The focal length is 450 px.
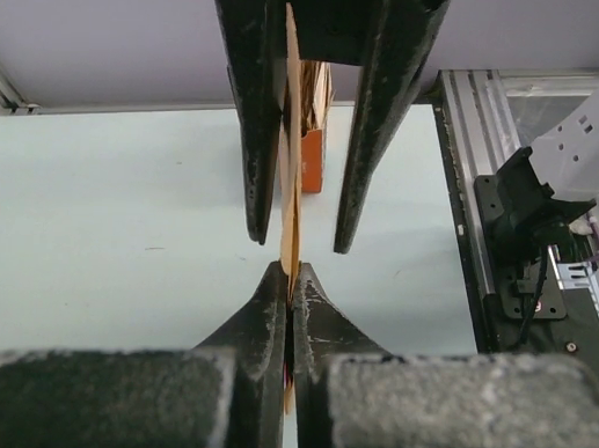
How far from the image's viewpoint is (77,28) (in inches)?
26.30

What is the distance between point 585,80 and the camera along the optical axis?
69.6 cm

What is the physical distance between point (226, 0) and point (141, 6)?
610mm

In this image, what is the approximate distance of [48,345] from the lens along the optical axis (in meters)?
0.53

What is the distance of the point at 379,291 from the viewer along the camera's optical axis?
1.786ft

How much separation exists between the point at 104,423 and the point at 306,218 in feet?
1.87

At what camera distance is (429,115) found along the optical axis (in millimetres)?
685

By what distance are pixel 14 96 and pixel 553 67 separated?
0.89 meters

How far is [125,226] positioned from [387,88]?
1.790ft

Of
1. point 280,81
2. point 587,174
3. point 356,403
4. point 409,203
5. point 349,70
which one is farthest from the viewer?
point 349,70

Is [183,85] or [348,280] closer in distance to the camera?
[348,280]

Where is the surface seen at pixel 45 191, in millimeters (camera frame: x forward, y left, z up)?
(643, 364, 47)

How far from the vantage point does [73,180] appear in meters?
0.65

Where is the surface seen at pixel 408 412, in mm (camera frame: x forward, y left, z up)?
(32, -8, -13)

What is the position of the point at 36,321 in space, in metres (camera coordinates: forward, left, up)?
(0.543, 0.318, -0.118)

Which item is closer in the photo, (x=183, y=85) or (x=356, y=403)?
(x=356, y=403)

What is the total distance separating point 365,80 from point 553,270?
0.51 meters

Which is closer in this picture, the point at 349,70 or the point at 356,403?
the point at 356,403

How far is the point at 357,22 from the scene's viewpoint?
0.523 feet

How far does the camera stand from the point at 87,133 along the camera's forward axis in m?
0.70

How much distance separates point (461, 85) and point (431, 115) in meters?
0.08

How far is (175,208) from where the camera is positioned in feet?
2.03

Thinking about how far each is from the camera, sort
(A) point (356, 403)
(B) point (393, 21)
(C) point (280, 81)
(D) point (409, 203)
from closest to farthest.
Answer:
(A) point (356, 403), (B) point (393, 21), (C) point (280, 81), (D) point (409, 203)
